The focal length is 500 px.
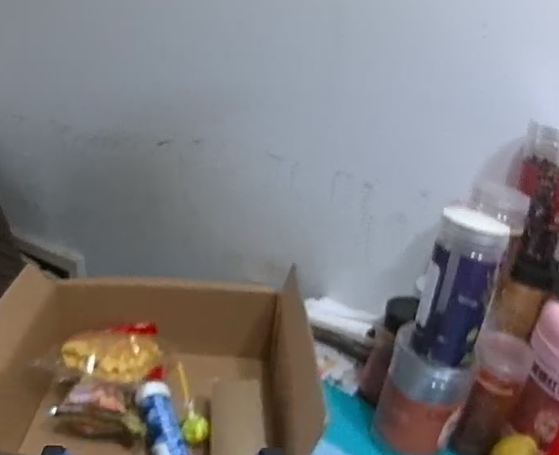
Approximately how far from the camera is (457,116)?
0.526 m

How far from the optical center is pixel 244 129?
26.95 inches

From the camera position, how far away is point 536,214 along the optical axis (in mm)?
454

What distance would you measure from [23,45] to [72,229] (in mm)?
416

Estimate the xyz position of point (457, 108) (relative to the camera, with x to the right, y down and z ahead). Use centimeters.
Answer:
(20.2, -13.8, 52.4)

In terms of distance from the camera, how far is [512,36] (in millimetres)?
467

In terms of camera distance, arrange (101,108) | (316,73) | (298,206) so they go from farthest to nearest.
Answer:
(101,108), (298,206), (316,73)

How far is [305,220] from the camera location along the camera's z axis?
0.670 metres

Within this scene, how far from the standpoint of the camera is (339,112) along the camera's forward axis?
0.604 meters

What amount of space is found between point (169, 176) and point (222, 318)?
0.347 m

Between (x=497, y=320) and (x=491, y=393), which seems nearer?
(x=491, y=393)

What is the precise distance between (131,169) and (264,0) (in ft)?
1.241

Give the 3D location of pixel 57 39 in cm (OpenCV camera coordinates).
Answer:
(-39.6, -37.8, 84.0)

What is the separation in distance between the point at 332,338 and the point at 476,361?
232 millimetres

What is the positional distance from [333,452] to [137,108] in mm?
607

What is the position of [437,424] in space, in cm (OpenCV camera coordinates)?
(14.4, 16.1, 39.5)

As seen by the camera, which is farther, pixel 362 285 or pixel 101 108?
pixel 101 108

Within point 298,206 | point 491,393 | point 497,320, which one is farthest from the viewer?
point 298,206

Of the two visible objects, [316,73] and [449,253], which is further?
[316,73]

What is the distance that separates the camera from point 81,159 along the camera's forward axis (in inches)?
35.12

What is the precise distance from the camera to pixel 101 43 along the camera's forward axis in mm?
783

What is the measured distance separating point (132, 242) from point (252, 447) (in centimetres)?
58.8

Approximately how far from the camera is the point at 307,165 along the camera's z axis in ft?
2.129
